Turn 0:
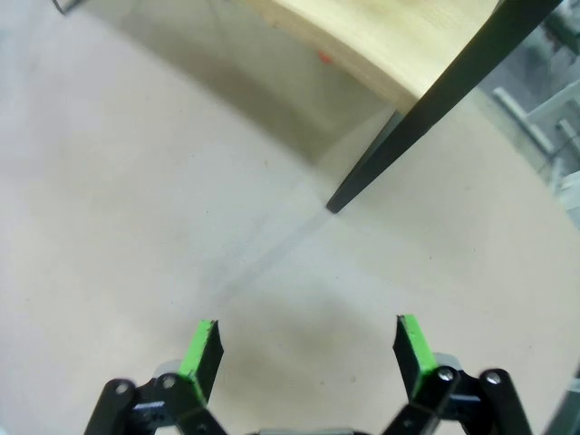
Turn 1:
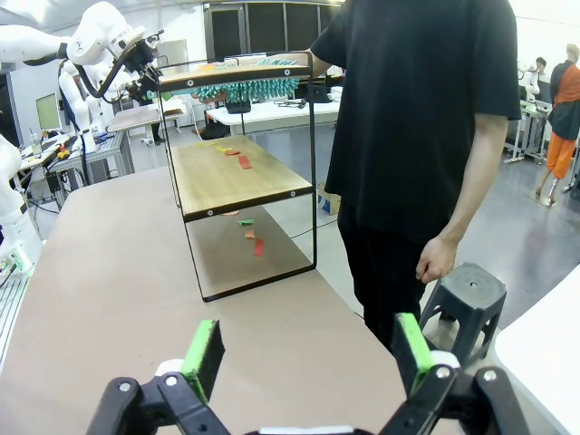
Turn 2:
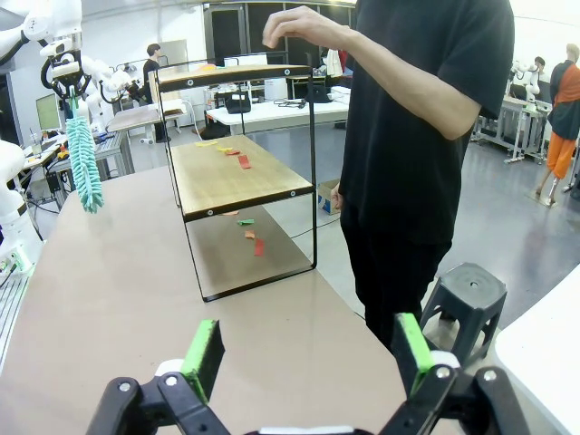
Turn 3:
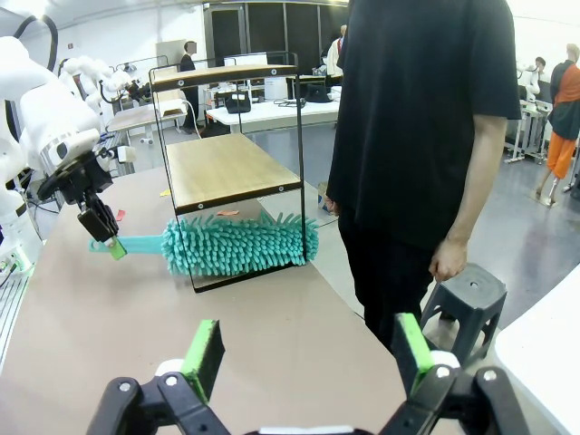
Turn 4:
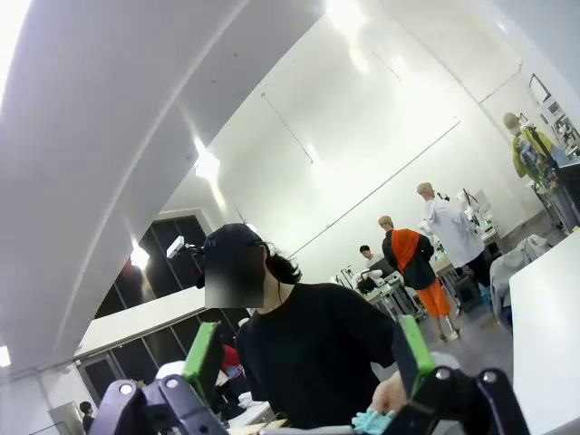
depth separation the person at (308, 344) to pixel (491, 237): 2458 mm
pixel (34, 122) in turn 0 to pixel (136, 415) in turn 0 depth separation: 178 mm
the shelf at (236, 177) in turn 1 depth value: 560 mm
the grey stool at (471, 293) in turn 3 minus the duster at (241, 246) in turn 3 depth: 495 mm
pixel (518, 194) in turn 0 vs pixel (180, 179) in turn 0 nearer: pixel (180, 179) in turn 0
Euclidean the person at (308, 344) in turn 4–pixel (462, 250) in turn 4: 2519 mm
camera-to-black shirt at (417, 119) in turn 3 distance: 529 mm
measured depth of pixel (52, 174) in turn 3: 427 mm
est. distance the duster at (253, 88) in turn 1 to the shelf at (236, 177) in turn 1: 163 mm
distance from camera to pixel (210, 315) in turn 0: 252 mm
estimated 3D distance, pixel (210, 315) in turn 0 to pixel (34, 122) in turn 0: 275 mm
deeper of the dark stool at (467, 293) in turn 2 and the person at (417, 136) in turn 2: the dark stool
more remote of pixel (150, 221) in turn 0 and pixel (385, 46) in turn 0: pixel (150, 221) in turn 0
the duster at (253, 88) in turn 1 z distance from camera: 455 mm
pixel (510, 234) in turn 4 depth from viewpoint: 4981 mm
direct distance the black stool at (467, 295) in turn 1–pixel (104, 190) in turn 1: 1338 mm
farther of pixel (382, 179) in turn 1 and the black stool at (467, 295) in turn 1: the black stool at (467, 295) in turn 1
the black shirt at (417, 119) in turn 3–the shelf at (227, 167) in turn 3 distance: 360 mm
